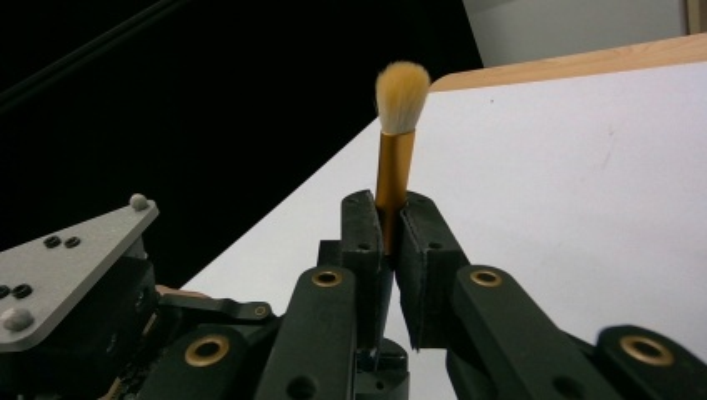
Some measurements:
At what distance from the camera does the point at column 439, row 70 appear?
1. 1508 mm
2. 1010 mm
1.
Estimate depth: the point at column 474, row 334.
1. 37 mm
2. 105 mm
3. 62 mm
3.
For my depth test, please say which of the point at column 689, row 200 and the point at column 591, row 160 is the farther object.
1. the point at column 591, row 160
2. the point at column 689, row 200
1.
